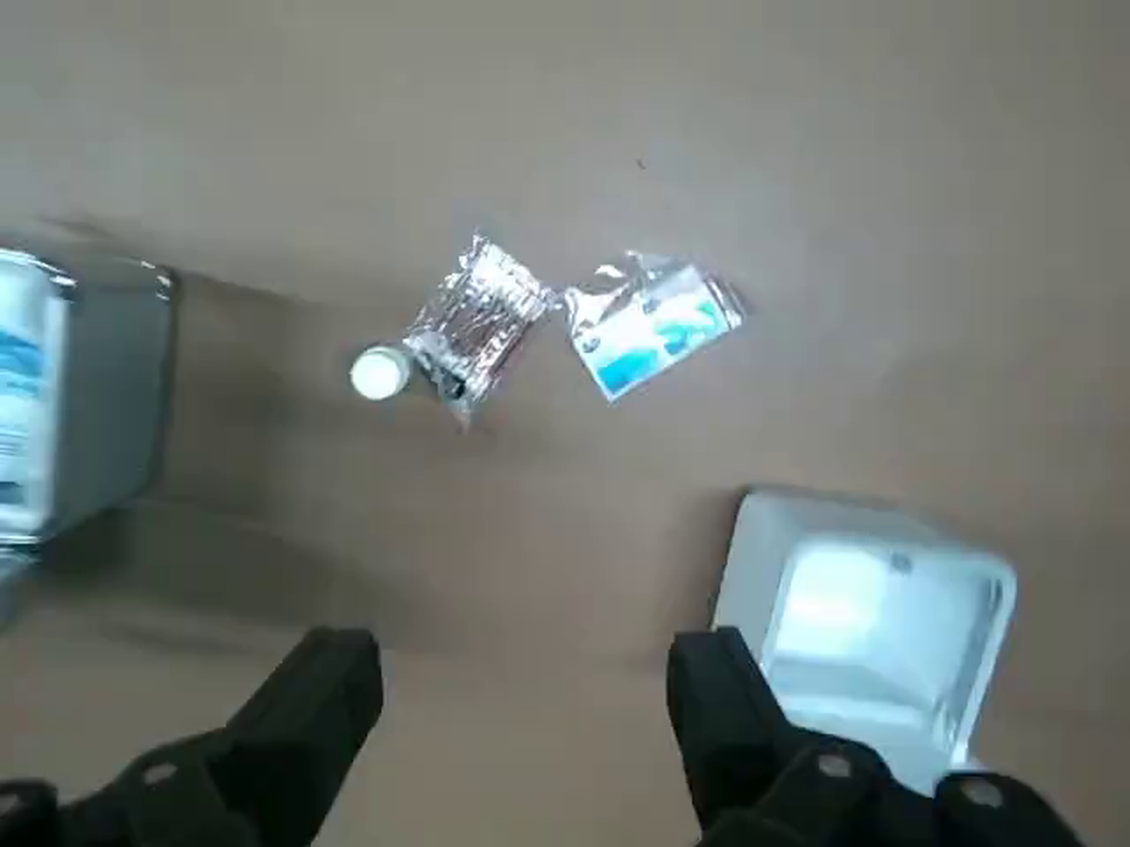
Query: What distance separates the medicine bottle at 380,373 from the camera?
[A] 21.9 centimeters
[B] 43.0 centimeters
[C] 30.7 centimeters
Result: B
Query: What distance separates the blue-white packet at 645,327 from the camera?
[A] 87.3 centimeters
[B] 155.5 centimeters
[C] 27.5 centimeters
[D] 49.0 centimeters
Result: D
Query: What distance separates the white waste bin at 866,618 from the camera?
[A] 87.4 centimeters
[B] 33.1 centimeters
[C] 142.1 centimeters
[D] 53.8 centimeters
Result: D
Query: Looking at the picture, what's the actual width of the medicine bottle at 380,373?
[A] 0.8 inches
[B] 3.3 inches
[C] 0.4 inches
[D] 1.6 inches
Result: D
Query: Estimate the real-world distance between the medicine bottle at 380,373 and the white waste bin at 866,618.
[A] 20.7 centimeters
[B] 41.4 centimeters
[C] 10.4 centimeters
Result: B
